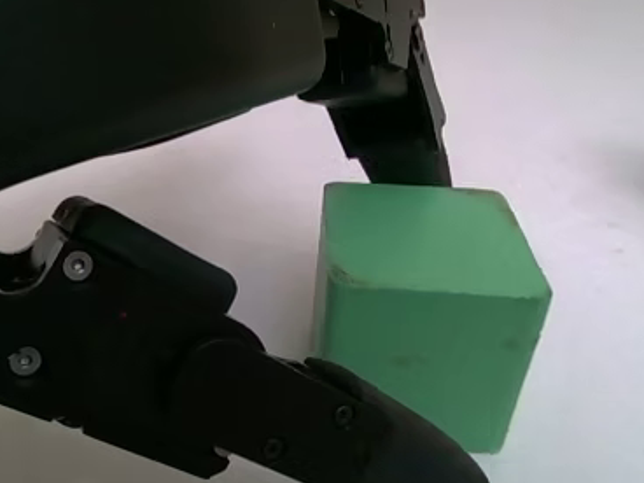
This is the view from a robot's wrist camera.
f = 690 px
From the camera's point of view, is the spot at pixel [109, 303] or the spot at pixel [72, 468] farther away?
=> The spot at pixel [72, 468]
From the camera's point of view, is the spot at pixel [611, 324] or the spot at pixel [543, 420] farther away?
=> The spot at pixel [611, 324]
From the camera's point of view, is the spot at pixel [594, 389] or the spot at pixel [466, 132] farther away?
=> The spot at pixel [466, 132]
